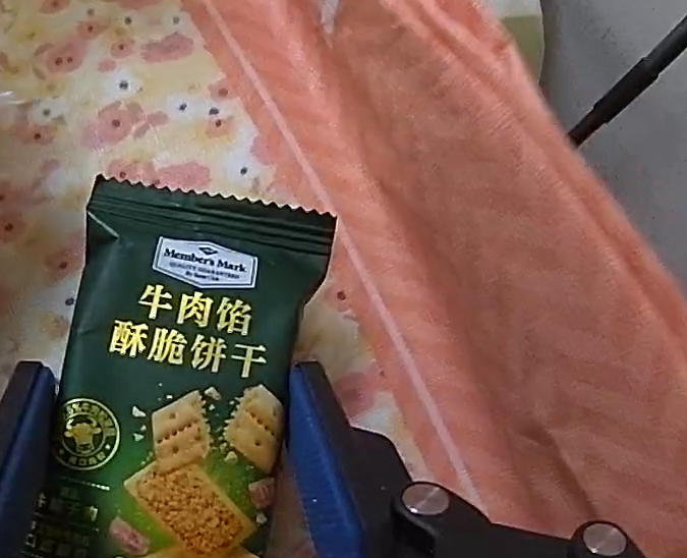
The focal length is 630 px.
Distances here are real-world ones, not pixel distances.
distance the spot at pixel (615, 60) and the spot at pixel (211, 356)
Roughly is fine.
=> It comes to 61 cm.
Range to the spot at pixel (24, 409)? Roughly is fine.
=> The camera is 9 cm from the spot at pixel (24, 409).
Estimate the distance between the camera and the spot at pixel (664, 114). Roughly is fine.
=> 55 cm.
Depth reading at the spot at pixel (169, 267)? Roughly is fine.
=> Around 11 cm.
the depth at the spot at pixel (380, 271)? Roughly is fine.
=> It's 13 cm away.
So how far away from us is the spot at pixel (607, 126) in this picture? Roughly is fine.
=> 63 cm from the camera.
